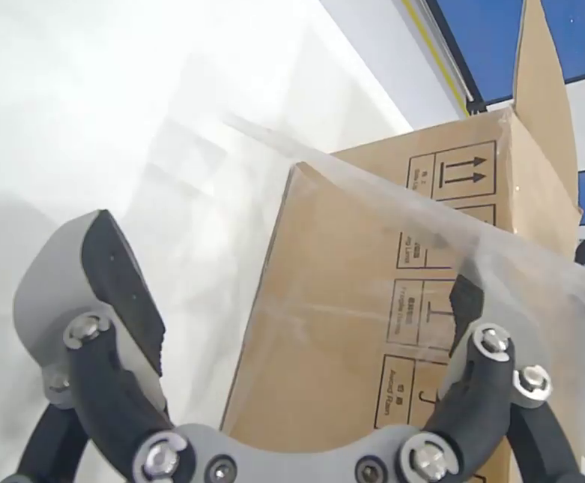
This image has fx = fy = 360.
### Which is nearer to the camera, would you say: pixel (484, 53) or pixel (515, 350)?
I'd say pixel (515, 350).

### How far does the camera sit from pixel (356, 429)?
It's about 6.6 inches away.

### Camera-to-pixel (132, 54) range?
The camera is 7.8 inches from pixel (132, 54).

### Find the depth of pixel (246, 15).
About 10.4 inches.

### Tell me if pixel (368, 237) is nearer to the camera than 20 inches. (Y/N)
Y

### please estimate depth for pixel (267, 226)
Depth: 10.6 inches.

